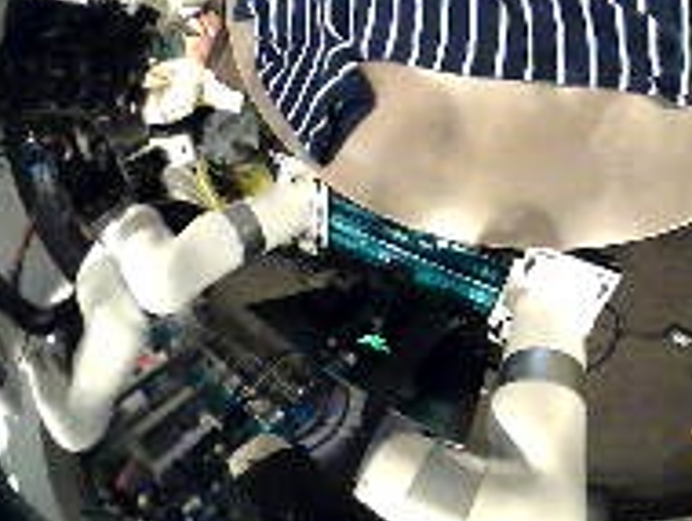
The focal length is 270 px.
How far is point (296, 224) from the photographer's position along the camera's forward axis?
473mm

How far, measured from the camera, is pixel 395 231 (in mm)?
423

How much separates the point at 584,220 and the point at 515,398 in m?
0.174

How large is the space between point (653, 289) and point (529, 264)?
3.395 ft

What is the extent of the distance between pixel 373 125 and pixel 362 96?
37mm

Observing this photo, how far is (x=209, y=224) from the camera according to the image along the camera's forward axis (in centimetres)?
38.8

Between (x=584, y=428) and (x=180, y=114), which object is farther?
(x=180, y=114)

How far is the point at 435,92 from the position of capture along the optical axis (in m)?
0.227

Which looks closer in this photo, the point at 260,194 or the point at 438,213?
the point at 438,213

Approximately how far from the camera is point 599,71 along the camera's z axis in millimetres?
117

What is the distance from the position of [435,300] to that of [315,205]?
0.262m

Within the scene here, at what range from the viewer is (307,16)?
0.263m

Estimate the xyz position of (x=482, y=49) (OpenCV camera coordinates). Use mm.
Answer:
(111, -183, 173)

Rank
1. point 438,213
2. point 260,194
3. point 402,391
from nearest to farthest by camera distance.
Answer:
point 438,213 → point 402,391 → point 260,194

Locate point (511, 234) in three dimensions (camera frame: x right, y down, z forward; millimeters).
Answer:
(166, -21, 245)

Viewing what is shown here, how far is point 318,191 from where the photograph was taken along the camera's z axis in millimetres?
475

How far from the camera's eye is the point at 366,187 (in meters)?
0.338

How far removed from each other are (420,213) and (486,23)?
0.690ft

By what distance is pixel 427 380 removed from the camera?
360mm

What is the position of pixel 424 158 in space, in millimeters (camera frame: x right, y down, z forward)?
(80, -107, 269)

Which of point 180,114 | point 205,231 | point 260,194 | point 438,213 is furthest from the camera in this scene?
point 180,114

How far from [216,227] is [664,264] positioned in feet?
4.516

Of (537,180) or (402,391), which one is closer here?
(537,180)
